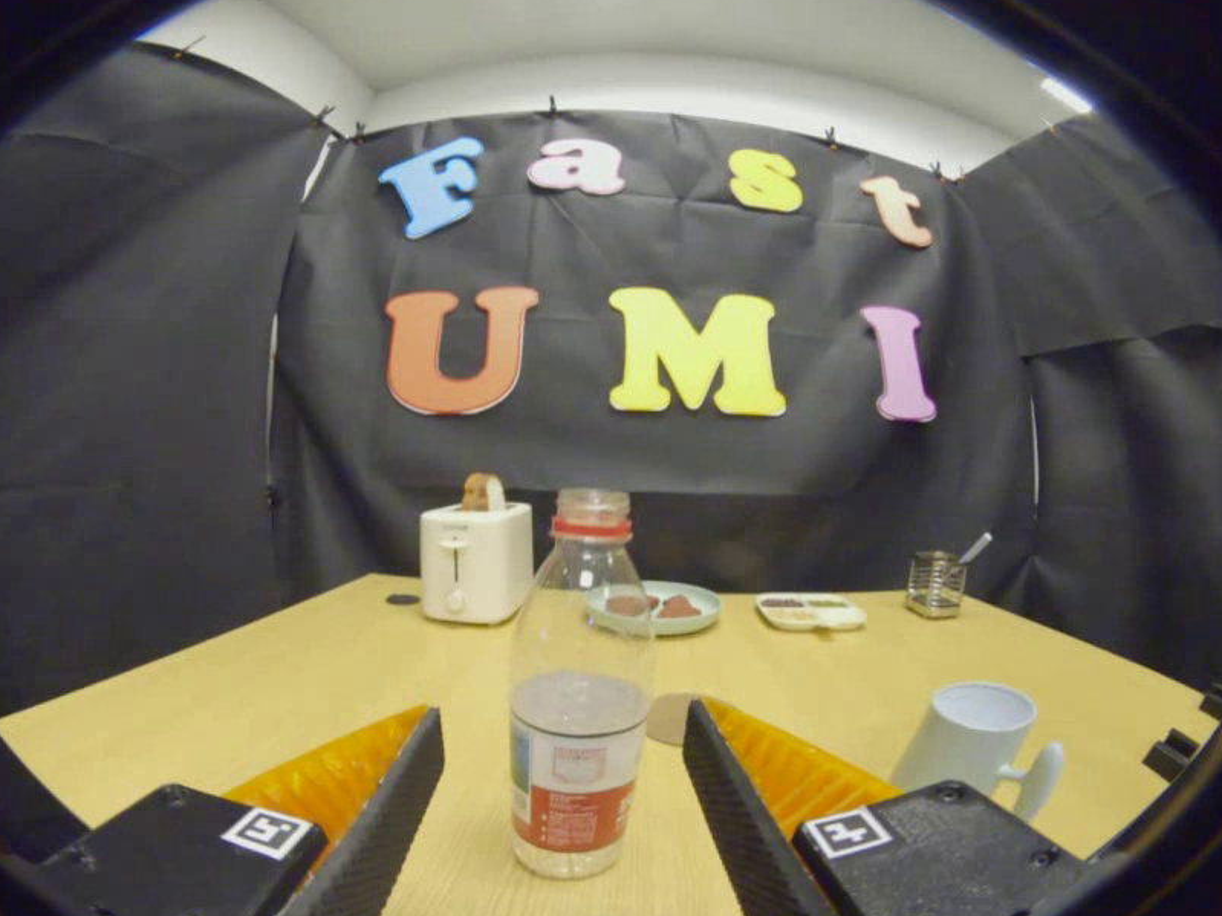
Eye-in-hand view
Query: To slide the white cup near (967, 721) away from the centre of the photo, which side of it should I push, right or left?
(a) right
(b) left
Result: (b) left
Query: Seen from in front of a backlit sign showing this photo, does the toaster appear to the left or right of the white cup?
(a) left
(b) right
Result: (a) left
Query: A robot ignoring depth compares the image sizes of the white cup and the toaster. Would it overestimate or underestimate the true size of the white cup relative to the toaster?
(a) overestimate
(b) underestimate
Result: (a) overestimate
Query: Using a depth slice that isolates whichever of the bottle near (580, 659) and the toaster is nearer, would the slice exclude the toaster?
(a) yes
(b) no
Result: (a) yes
